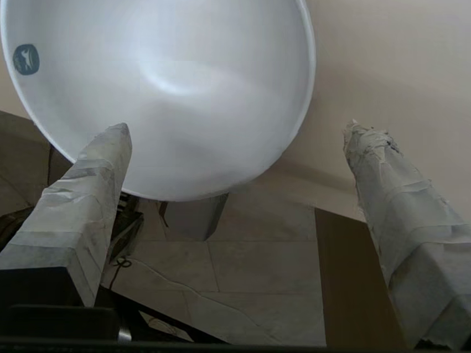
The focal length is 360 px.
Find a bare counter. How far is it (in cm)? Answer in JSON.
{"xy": [438, 37], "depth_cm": 15.0}
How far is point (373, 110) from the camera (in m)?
0.17
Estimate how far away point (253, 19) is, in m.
0.15
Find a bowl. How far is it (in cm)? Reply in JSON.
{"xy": [155, 65], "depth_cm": 17.5}
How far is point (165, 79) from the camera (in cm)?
17.8
